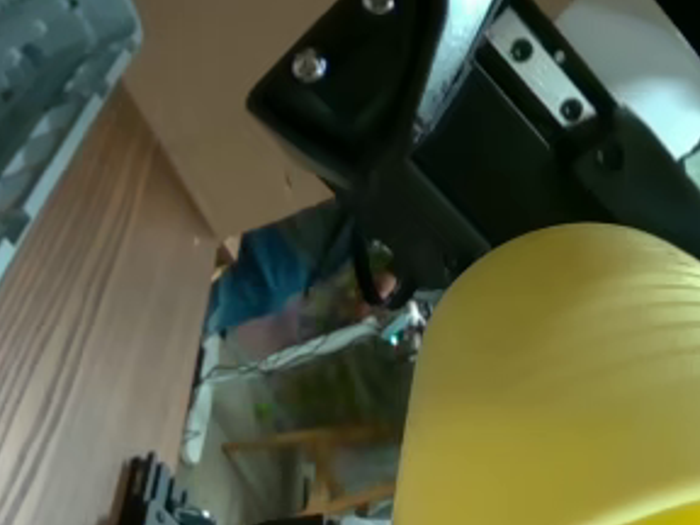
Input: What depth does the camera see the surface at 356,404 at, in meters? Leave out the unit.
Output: 2.782
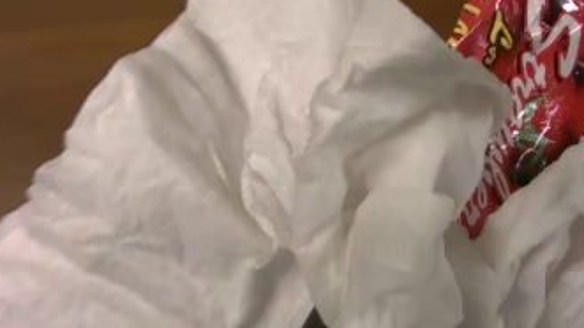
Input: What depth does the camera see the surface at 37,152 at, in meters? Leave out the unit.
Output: 0.368
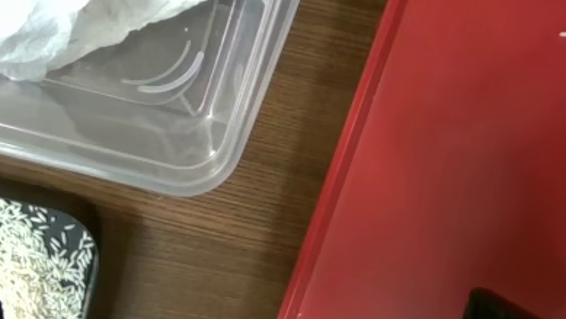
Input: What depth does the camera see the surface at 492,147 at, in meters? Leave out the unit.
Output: 0.279
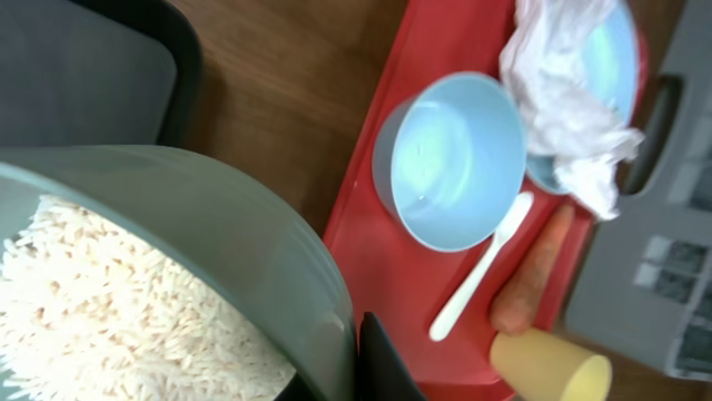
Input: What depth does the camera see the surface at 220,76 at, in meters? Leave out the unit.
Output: 0.209
